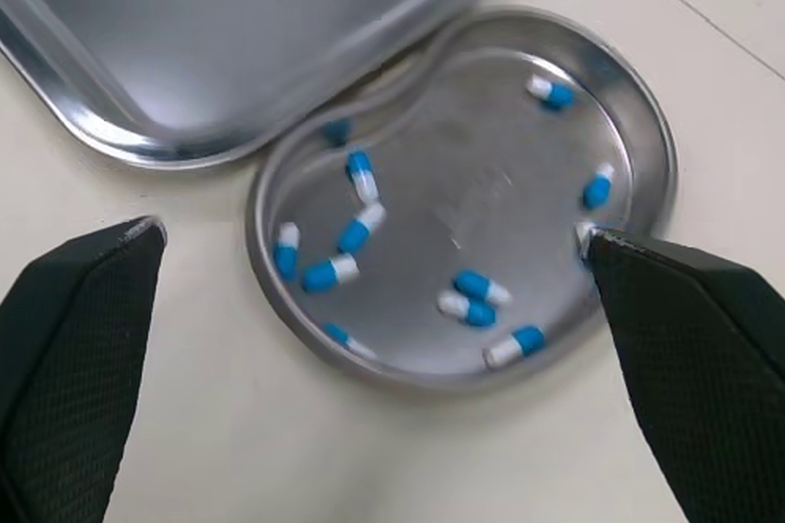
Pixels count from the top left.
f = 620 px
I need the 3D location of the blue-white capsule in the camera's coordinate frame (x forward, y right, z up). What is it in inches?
8.0, 2.5, -1.8
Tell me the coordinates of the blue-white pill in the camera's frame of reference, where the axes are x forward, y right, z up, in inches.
8.8, 0.5, -0.3
